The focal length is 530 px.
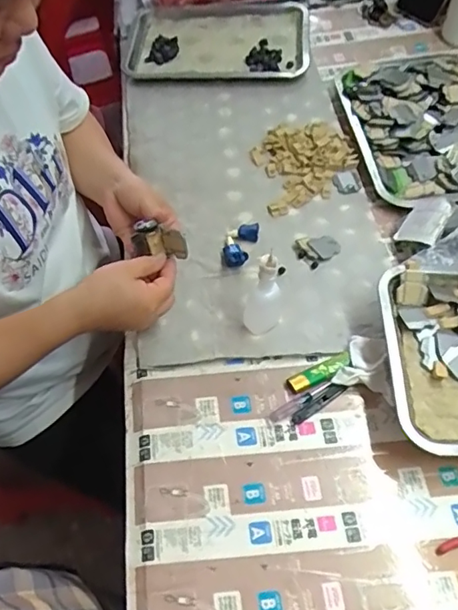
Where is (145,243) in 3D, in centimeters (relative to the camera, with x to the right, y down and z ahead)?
(-10.0, -7.0, 61.6)

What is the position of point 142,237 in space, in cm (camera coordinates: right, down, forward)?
(-10.2, -7.7, 61.0)

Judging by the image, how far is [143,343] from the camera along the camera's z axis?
0.600 meters

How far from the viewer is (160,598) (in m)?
0.447

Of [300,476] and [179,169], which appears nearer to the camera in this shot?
[300,476]

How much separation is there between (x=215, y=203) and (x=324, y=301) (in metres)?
0.210

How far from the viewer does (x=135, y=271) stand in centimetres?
55.8

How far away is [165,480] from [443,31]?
0.863m

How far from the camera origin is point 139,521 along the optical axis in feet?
1.604

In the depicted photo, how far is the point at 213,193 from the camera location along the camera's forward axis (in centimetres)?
74.7

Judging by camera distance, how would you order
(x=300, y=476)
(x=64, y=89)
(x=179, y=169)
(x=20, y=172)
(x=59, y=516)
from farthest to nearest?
(x=59, y=516), (x=179, y=169), (x=64, y=89), (x=20, y=172), (x=300, y=476)

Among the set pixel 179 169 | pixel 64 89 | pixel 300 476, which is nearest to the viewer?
pixel 300 476

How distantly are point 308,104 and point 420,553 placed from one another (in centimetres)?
66.2

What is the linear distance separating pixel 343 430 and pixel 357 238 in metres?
0.267

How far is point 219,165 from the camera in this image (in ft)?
2.554

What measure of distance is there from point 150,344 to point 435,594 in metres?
0.368

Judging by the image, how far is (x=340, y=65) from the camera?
897 mm

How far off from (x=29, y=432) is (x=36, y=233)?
0.985 feet

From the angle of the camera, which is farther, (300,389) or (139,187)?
(139,187)

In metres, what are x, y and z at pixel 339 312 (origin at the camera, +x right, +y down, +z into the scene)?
(0.127, 0.010, 0.632)

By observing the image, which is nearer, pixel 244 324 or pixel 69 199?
pixel 244 324

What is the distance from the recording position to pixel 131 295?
0.538 metres

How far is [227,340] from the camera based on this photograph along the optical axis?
603mm
